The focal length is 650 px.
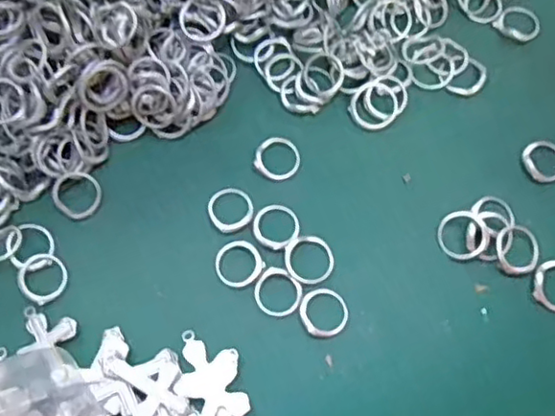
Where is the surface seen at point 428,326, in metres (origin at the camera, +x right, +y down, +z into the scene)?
(0.067, 0.052, 0.287)

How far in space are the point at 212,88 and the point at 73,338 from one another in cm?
13.3

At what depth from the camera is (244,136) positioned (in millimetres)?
312

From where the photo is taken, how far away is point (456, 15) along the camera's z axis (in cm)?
33.8

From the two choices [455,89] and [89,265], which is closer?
[89,265]

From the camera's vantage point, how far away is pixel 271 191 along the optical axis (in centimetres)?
30.4

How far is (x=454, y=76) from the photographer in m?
0.325

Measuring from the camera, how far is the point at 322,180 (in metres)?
0.307

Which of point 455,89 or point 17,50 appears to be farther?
point 455,89

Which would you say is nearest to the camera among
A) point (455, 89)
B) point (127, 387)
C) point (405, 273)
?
point (127, 387)

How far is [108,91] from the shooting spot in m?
0.299

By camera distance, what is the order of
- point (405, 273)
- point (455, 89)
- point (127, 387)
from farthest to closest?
point (455, 89)
point (405, 273)
point (127, 387)

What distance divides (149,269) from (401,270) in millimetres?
114

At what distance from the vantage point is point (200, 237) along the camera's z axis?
296 millimetres

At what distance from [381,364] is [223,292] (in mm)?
75

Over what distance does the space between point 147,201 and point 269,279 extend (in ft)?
0.226

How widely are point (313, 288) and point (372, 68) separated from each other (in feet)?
0.369

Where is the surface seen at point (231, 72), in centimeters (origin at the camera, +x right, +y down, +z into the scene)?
(-2.3, -6.8, 32.2)

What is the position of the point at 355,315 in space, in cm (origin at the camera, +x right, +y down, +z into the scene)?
(3.4, 4.8, 28.7)

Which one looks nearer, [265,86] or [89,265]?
[89,265]

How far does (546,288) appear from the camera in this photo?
0.291 meters

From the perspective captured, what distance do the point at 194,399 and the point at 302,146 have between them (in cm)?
12.7

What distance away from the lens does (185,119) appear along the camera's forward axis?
1.013 feet
